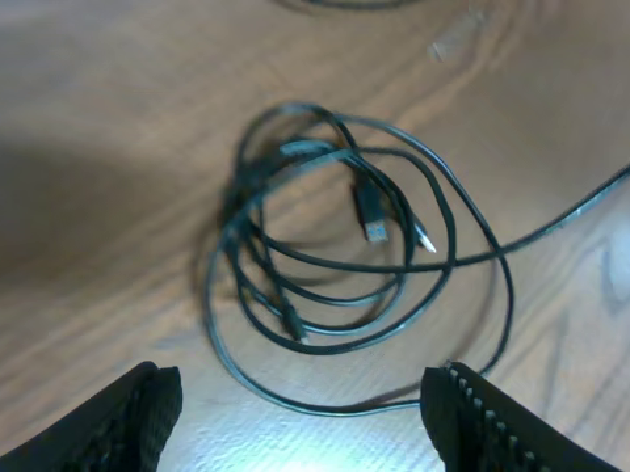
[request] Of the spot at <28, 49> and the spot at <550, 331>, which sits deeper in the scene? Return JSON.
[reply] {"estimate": "spot at <550, 331>"}
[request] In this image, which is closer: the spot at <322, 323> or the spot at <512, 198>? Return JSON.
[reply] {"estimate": "spot at <322, 323>"}
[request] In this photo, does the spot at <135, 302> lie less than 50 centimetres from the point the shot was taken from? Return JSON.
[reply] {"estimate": true}
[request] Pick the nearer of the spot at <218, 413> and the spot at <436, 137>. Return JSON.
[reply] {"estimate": "spot at <218, 413>"}
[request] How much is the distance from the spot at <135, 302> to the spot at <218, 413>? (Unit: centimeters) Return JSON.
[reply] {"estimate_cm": 7.8}
